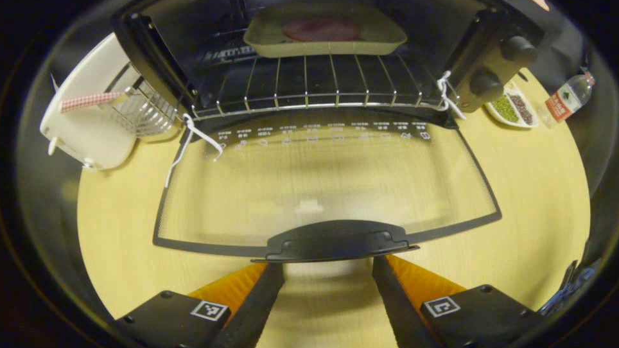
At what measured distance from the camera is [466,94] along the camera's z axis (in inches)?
5.90

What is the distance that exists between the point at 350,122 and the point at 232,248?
19.0 centimetres

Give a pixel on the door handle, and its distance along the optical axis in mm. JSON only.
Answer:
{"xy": [335, 241], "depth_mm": 114}

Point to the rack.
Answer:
(317, 85)

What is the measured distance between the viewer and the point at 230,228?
0.179m

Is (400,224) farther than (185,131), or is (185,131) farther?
(185,131)

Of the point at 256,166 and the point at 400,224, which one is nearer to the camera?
the point at 400,224

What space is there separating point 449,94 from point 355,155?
12.4cm

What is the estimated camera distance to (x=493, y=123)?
0.203 metres

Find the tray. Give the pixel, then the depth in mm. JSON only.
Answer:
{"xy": [325, 36], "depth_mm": 168}

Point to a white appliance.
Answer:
(88, 124)

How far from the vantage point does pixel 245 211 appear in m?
0.184

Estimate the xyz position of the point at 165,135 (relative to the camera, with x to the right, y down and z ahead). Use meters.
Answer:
(-0.181, -0.052, 0.208)

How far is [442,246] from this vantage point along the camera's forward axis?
15.8cm

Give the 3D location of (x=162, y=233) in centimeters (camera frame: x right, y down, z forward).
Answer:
(-16.8, 7.7, 17.9)

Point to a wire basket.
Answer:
(145, 114)

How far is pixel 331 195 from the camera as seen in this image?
0.186 meters

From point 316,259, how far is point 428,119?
0.669 ft

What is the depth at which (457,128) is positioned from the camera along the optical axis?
0.200 m

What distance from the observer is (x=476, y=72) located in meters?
0.120

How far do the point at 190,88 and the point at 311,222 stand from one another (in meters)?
0.185

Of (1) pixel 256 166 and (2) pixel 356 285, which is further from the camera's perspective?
(1) pixel 256 166
